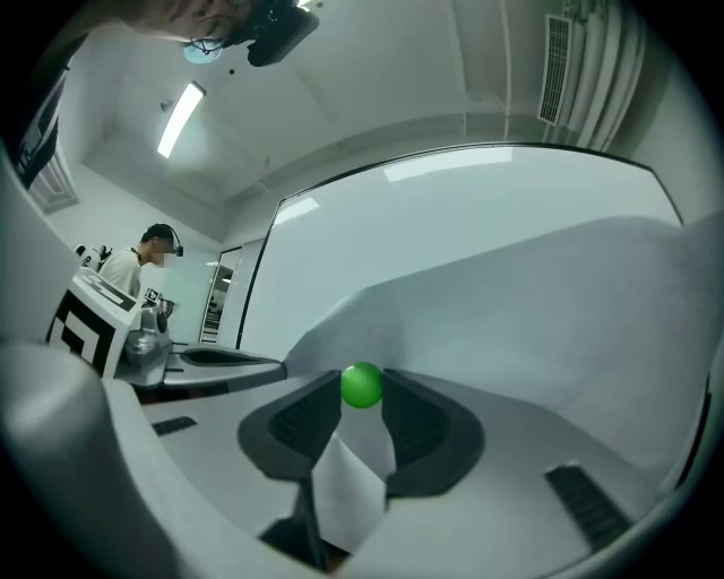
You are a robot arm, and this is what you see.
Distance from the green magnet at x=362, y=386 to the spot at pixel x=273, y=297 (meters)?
0.343 meters

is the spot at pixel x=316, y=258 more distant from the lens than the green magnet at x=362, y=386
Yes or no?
yes

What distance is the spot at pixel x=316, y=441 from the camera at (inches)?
2.8 inches

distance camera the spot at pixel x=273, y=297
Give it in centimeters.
37.2 centimeters

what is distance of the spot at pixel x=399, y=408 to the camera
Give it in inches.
3.3 inches

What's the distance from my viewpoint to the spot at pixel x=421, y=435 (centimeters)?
6.4 centimeters

